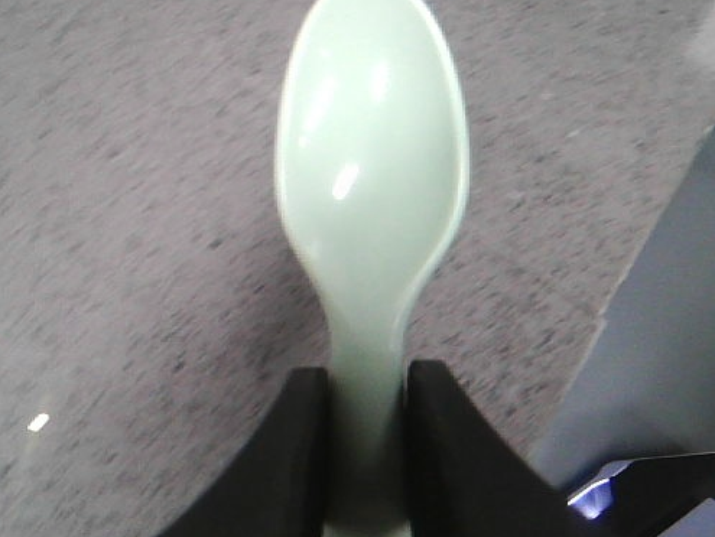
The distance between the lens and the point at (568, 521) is 8 cm.
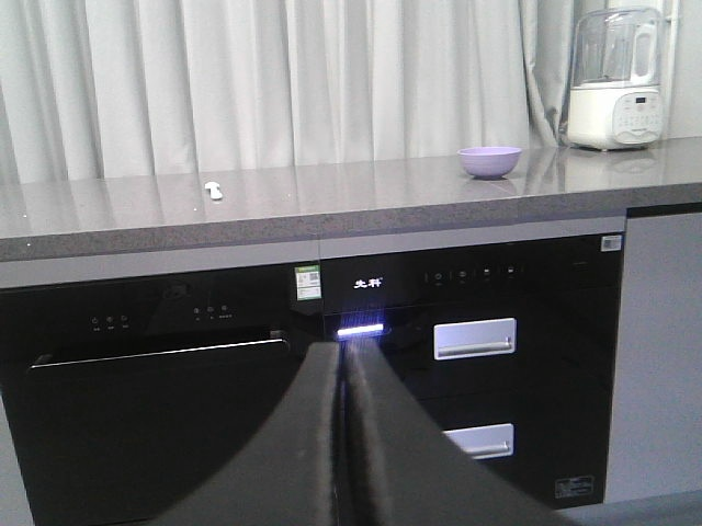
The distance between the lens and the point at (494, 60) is 157 cm.
